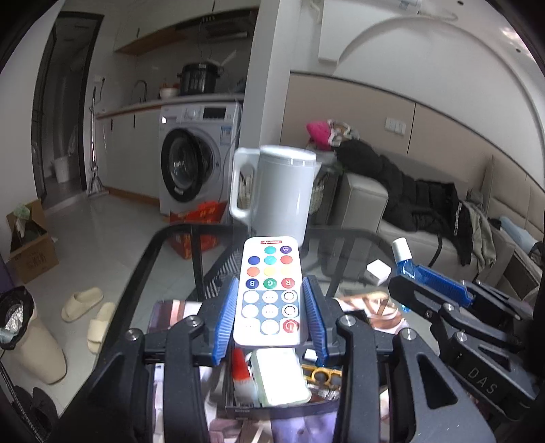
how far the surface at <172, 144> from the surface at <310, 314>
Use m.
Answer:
Approximately 1.406 m.
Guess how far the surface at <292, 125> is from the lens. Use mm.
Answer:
The surface at <292, 125> sits about 1516 mm away.
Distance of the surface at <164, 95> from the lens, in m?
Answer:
Around 1.175 m.
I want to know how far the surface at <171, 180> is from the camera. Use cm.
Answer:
It's roughly 127.2 cm from the lens.
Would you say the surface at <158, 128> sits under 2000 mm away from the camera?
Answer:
yep
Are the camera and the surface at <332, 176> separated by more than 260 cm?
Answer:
nope
